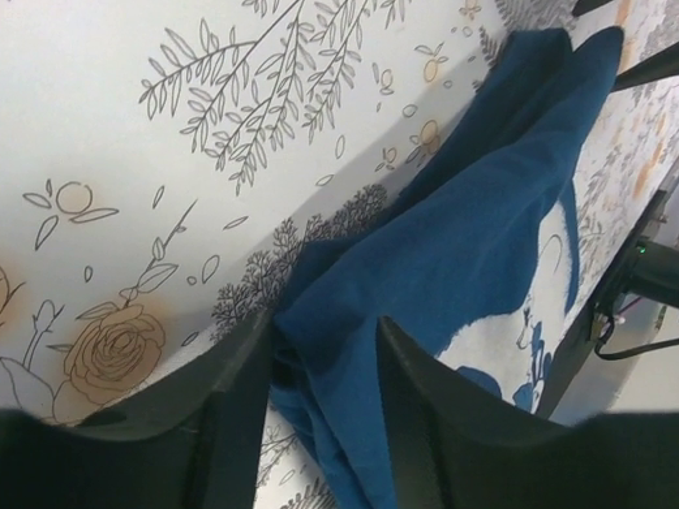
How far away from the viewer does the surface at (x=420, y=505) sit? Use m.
0.080 m
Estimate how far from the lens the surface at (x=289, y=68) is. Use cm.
14.4 cm
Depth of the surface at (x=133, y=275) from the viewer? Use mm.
128 mm
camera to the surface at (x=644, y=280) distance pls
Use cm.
55.4 cm
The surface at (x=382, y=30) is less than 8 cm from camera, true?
nope
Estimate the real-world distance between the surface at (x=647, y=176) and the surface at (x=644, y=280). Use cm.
11.1 cm
